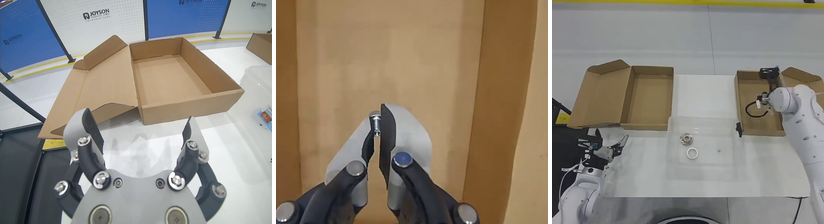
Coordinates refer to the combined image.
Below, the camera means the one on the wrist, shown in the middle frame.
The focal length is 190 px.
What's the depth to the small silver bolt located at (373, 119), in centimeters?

12.3 cm.

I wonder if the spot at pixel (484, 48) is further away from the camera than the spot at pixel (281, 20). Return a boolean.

True

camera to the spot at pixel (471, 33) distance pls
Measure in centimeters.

22.4 cm.

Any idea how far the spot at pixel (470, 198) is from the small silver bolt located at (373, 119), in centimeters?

17.6 cm.

